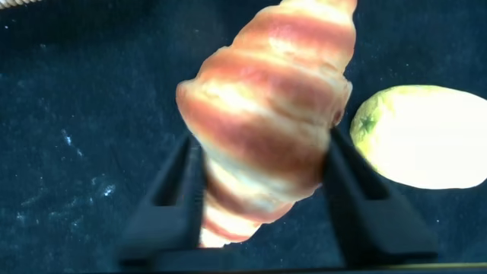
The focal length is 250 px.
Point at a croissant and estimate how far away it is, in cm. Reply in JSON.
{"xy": [266, 129], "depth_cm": 8.6}
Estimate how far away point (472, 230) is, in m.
0.221
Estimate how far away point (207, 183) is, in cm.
9.9
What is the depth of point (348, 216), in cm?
7.5
